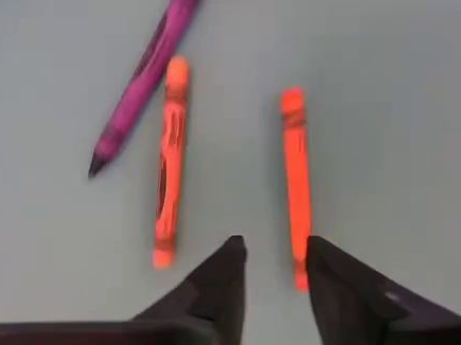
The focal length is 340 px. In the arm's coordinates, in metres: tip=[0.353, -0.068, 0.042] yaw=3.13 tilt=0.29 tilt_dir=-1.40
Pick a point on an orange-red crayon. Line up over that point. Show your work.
Orange-red crayon: at (178, 67)
Where the gripper would land: (271, 228)
Gap right in the picture ~ -0.040 m
Gap up in the picture ~ 0.071 m
Picture right, in the arm's axes = (cos(yaw), sin(yaw)) = (cos(3.13), sin(3.13)) = (-1.000, 0.012)
Picture up, in the arm's axes = (-sin(yaw), cos(yaw)) = (-0.012, -1.000)
Move = gap right * picture right + gap up * picture up = -0.040 * (-1.000, 0.012) + 0.071 * (-0.012, -1.000) = (0.039, -0.071) m
Goal = tip + move = (0.353, -0.068) + (0.039, -0.071) = (0.392, -0.139) m
Length of the move = sqrt(0.039**2 + (-0.071)**2) = 0.081 m
Already lined up (within 0.02 m)? 0.081 >= 0.02, so no
